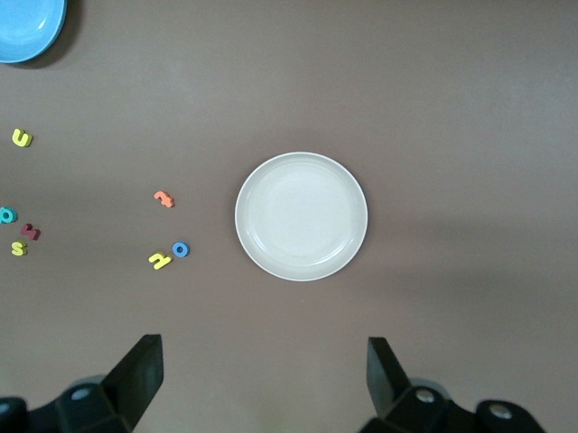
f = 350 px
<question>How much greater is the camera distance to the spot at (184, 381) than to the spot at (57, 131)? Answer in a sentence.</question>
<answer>The spot at (184, 381) is more remote from the camera than the spot at (57, 131) by 85 millimeters.</answer>
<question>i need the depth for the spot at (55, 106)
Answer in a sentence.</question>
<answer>Relative to the camera, the spot at (55, 106) sits at a depth of 544 millimeters.</answer>
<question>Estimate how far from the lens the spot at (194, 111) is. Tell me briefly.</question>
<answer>The spot at (194, 111) sits 527 millimeters from the camera.</answer>
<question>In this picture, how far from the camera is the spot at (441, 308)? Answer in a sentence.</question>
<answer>The z-distance from the camera to the spot at (441, 308) is 561 millimeters.</answer>
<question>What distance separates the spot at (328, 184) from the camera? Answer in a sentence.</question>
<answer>Looking through the camera, the spot at (328, 184) is about 528 millimeters away.</answer>
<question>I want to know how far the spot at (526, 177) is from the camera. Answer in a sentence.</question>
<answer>The distance between the camera and the spot at (526, 177) comes out to 505 millimeters.</answer>
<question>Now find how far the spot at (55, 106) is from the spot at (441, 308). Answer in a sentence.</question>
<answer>Measured point to point, the spot at (441, 308) and the spot at (55, 106) are 692 millimeters apart.</answer>
